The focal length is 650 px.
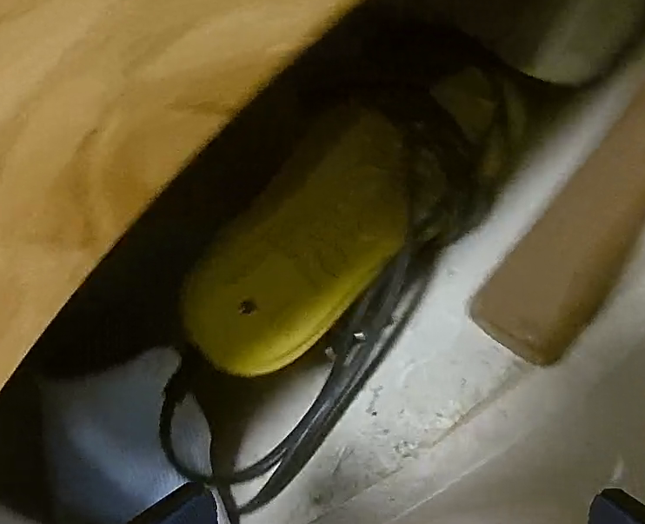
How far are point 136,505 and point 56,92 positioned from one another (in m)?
0.15

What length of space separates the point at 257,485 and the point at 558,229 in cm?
13.4

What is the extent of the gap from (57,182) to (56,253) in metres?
0.01

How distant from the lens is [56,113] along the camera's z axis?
3.91 inches

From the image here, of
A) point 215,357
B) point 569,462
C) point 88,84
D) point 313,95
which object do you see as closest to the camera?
point 88,84

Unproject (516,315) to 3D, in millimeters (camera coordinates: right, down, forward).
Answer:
(51, 14, 166)

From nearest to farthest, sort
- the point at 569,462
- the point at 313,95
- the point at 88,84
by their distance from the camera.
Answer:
1. the point at 88,84
2. the point at 569,462
3. the point at 313,95

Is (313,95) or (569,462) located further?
(313,95)

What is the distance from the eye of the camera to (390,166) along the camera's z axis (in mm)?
206

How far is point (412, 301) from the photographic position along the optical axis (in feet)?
0.74

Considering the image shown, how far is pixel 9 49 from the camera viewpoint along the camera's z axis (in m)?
0.09

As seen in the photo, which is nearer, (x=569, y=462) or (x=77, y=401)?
(x=569, y=462)

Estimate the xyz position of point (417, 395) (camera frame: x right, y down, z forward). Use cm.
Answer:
(3.0, 4.2, 19.9)

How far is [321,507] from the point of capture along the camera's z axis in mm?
198

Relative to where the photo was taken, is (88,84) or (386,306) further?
(386,306)

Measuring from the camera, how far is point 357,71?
22.5cm

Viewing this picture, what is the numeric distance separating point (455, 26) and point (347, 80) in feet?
0.15

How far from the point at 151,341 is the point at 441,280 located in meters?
0.10

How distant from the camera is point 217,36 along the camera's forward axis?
10.2cm

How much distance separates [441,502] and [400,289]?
0.277 feet

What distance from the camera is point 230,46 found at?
104 millimetres

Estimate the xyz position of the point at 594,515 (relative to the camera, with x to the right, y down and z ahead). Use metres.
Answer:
(0.058, 0.054, 0.122)

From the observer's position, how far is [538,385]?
0.17 meters
